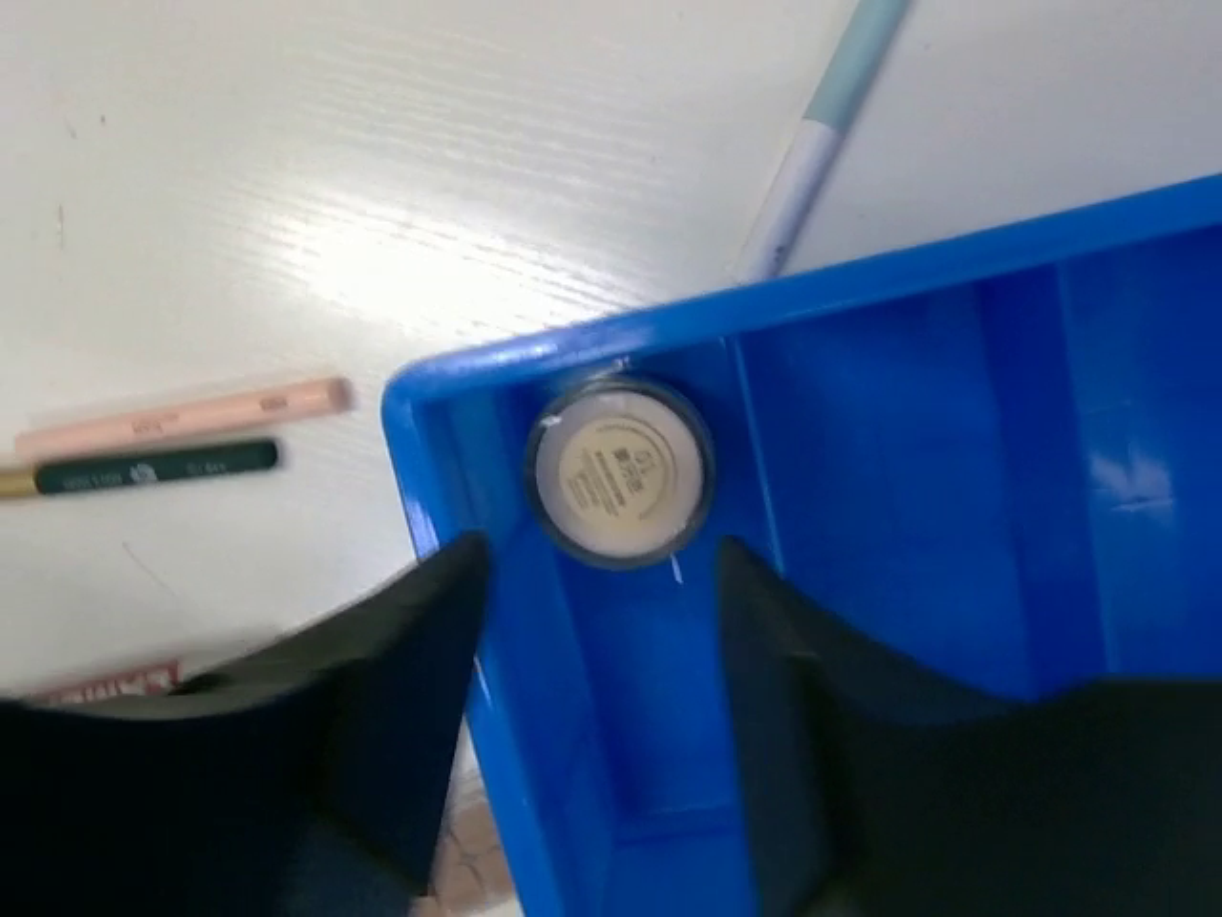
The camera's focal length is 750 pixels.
Q: Width across the round compact at 617,472, please. Report lengths in centimetres. No need to be exact. Format: JSON
A: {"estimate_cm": 6}
Q: I'd like the distance from the camera to the blue tray at 917,478. Report lengths in centimetres. No need to be exact. Format: JSON
A: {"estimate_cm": 26}
Q: Please tell me the depth of the round compact at 617,472 as seen from the camera. Report lengths in centimetres. No need to be exact. Format: JSON
A: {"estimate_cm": 24}
Q: How much distance separates the camera from the light blue pencil at 820,134? Report lengths in centimetres. No need to be exact. Format: JSON
A: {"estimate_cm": 24}
